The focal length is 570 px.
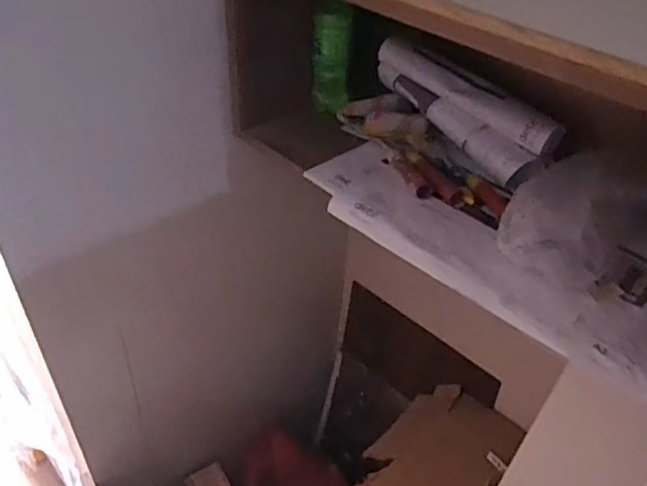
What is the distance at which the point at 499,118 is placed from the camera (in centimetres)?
83.6

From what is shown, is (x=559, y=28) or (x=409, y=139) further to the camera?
(x=409, y=139)

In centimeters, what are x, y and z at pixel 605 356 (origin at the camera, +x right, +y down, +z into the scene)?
(31.3, 12.7, 62.7)

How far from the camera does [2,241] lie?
0.78m

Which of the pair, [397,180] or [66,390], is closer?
[397,180]

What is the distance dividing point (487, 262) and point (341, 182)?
254 millimetres

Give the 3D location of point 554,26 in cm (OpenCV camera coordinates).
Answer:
(30.7, -28.7, 75.1)

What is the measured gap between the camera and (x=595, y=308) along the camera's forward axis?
0.68 meters

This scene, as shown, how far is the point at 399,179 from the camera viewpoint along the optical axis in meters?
0.87

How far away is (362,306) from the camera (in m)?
1.60

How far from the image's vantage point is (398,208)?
2.669 feet

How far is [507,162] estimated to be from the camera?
2.769 feet

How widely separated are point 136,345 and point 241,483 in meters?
0.64

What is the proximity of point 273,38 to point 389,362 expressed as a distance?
100.8 cm

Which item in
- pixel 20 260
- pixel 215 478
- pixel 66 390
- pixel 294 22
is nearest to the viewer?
pixel 20 260

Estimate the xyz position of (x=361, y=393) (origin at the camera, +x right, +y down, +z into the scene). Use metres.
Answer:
(0.113, 0.443, 1.662)

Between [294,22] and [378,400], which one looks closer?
[294,22]

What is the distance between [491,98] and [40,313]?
0.77m

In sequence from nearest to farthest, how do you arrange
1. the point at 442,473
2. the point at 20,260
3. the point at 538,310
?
the point at 538,310
the point at 20,260
the point at 442,473

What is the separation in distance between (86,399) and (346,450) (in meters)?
0.91

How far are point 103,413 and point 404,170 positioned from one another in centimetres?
74.1

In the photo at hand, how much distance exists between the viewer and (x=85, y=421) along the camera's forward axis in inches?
42.31

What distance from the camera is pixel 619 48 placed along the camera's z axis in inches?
27.06
